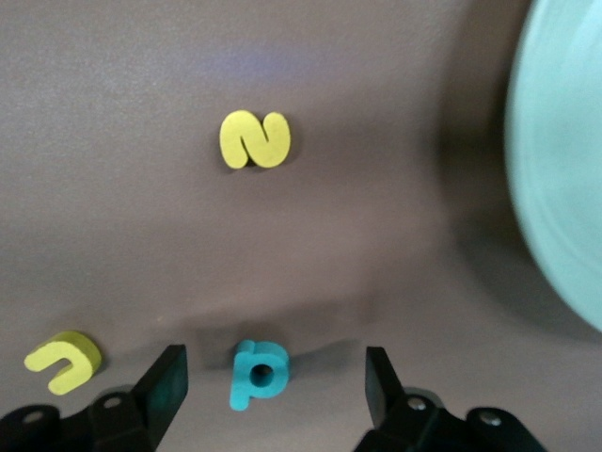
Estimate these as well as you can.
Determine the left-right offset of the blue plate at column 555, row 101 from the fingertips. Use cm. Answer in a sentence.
The sideways correction needed to align the end effector with the blue plate at column 555, row 101 is 10.0 centimeters to the right.

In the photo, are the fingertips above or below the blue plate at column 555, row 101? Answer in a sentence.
The fingertips appear below the blue plate at column 555, row 101 in the photo.

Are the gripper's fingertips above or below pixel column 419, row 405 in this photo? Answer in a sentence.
In the photo, the gripper's fingertips are above pixel column 419, row 405.

